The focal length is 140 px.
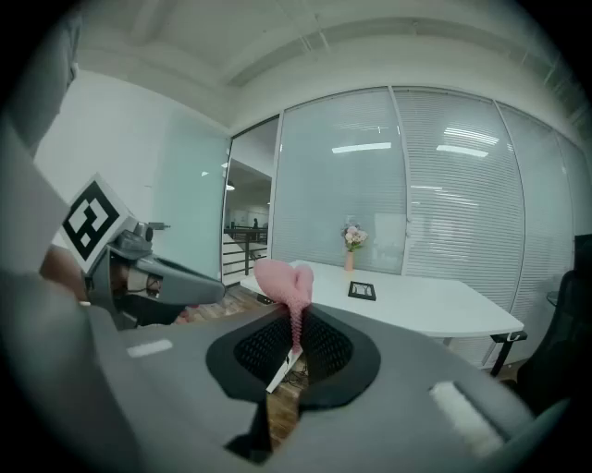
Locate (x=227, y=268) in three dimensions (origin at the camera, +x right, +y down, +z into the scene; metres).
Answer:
(-1.093, 0.531, 2.011)

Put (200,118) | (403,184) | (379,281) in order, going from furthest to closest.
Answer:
(200,118) > (403,184) > (379,281)

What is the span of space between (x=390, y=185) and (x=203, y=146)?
6.805ft

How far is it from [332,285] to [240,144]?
2.22 metres

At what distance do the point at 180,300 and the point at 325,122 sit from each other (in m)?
1.44

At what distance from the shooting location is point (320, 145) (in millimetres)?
1052

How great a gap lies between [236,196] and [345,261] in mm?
1823

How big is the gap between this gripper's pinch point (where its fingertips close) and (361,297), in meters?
0.52

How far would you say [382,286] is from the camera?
0.61 m

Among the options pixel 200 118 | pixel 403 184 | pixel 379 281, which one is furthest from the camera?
pixel 200 118

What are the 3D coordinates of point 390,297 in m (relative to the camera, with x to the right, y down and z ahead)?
(0.391, 0.266, 0.490)

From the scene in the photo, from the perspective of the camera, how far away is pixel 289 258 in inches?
47.76

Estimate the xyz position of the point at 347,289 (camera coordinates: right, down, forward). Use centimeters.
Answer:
(22.7, 25.0, 58.7)

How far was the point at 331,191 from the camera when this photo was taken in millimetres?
1020

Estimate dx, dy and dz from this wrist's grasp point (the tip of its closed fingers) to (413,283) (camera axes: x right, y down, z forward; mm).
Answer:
(666, 223, 522)

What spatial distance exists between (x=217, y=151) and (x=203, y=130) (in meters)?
0.34

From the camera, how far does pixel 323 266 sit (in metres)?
0.96

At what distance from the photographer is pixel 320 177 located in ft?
3.48

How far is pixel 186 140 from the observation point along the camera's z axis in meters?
1.20

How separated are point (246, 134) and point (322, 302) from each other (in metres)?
2.26

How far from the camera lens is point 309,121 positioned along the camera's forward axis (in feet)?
3.60

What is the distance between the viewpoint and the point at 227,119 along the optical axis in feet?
4.86

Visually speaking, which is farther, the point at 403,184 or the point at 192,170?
the point at 192,170

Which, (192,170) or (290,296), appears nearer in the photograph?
(290,296)

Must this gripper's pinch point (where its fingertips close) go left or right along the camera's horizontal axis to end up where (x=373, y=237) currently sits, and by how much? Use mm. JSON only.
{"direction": "right", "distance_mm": 526}

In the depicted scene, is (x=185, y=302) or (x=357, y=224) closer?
(x=185, y=302)

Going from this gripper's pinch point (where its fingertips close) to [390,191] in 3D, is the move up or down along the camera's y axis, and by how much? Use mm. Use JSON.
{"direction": "up", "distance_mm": 341}
